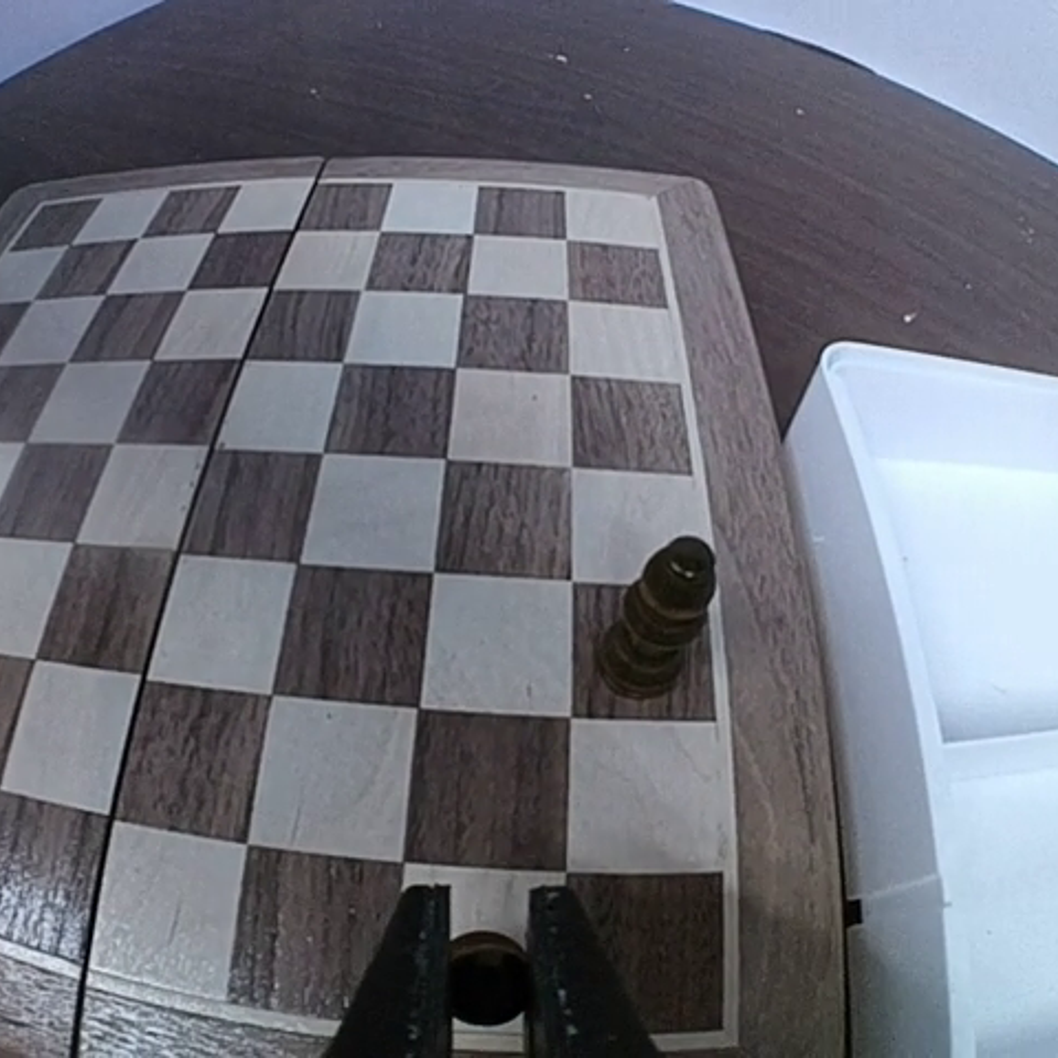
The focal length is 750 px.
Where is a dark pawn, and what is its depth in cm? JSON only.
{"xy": [664, 607], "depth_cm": 11.9}
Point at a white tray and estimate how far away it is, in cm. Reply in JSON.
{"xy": [973, 497], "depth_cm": 19.8}
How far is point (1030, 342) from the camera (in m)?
0.248
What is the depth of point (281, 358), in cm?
19.4
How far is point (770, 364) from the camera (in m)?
0.232
